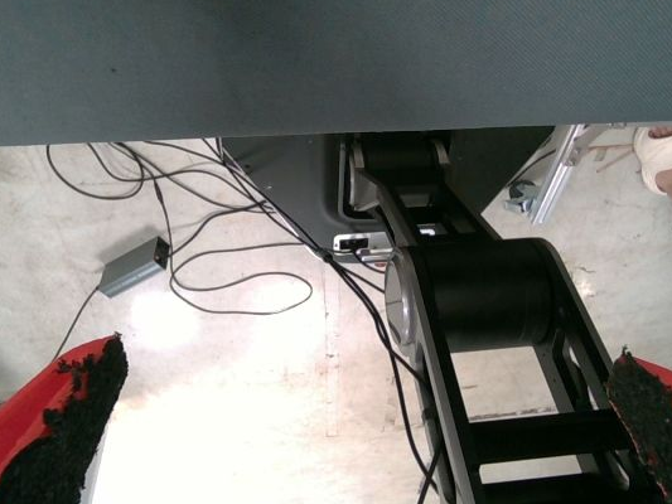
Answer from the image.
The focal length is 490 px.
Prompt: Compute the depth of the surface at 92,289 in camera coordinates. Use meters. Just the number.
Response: 1.414

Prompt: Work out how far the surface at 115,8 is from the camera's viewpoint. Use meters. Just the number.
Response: 0.159

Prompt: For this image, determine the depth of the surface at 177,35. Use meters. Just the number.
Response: 0.168

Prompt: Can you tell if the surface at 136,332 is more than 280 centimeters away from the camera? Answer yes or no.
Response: No.

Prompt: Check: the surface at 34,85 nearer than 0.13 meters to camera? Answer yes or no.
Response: No.

